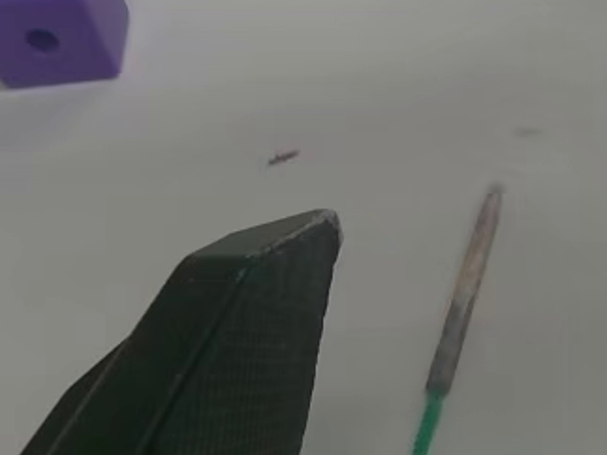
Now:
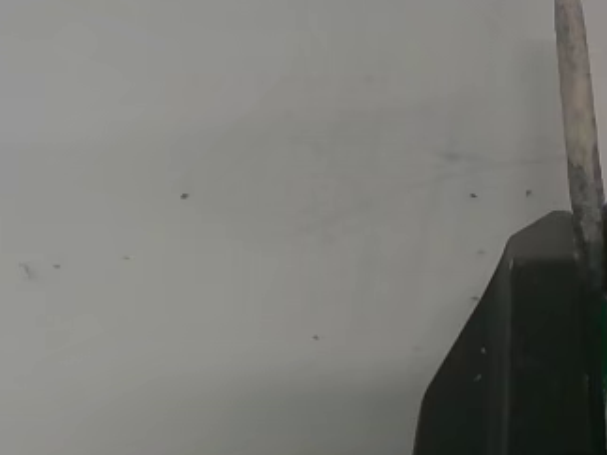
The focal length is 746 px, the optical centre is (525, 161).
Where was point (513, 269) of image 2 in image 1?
on the gripper
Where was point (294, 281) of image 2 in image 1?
out of view
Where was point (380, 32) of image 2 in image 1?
[527, 424]
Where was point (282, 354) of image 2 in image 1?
out of view
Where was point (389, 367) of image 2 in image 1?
out of view
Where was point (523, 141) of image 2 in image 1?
out of view
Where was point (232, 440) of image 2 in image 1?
out of view
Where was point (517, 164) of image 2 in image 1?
out of view
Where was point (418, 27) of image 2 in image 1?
[562, 417]
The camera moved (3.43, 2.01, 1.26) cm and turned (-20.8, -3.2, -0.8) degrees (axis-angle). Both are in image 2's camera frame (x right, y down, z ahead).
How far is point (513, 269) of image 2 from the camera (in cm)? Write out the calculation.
Match in image 1: it moves with the camera, so can't triangulate
Depth by eye ≈ 7.7 cm
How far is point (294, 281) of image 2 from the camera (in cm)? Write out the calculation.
Match in image 1: out of view, so can't triangulate
Depth by eye ≈ 11.7 cm
